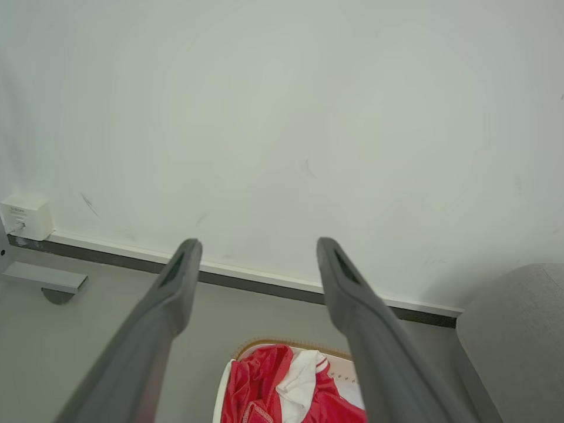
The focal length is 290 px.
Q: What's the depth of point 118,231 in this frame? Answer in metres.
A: 0.676 metres
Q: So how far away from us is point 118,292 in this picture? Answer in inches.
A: 25.7 inches
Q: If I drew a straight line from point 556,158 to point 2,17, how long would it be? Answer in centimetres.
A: 108.1 centimetres
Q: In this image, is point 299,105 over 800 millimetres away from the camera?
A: no
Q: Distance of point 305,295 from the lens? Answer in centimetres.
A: 77.5 centimetres
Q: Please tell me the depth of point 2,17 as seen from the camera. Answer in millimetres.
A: 451 millimetres
